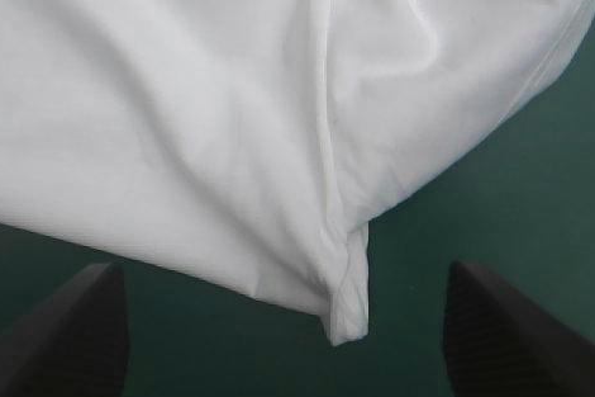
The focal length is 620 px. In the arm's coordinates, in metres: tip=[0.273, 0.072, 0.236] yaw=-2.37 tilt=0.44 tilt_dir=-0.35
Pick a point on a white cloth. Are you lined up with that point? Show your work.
White cloth: pixel (187, 70)
Spot straight below the gripper: (346, 229)
Error right in the image ≈ -0.074 m
Error up in the image ≈ 0.070 m
Image right, in the arm's axes = (cos(yaw), sin(yaw)) = (cos(-2.37), sin(-2.37)) = (-0.717, -0.697)
Image up, in the arm's axes = (-sin(yaw), cos(yaw)) = (0.697, -0.717)
Move = error right × image right + error up × image up = -0.074 × (-0.717, -0.697) + 0.070 × (0.697, -0.717) = (0.102, 0.001) m
Target = tip + move = (0.273, 0.072) + (0.102, 0.001) = (0.375, 0.073) m
Length of the move = √(0.102² + 0.001²) = 0.102 m
Lined up (within 0.02 m)? 0.102 ≥ 0.02, so no
